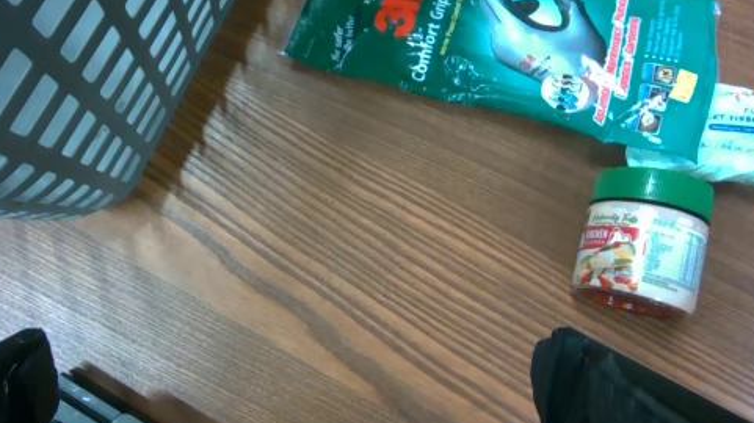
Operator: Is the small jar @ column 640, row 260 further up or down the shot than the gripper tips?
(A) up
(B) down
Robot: A
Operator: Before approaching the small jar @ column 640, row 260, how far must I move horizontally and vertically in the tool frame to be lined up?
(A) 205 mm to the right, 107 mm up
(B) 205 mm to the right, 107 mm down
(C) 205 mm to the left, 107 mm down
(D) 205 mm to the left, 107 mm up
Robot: B
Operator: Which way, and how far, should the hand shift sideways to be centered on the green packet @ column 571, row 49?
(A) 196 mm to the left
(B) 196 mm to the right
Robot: B
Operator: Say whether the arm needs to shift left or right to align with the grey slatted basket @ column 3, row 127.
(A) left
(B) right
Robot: A
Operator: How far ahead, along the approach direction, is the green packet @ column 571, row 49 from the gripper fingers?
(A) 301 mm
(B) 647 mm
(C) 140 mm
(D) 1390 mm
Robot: A
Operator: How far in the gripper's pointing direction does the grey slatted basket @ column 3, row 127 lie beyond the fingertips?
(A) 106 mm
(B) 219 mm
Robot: A
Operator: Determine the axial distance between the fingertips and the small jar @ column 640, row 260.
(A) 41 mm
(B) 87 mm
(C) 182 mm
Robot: C
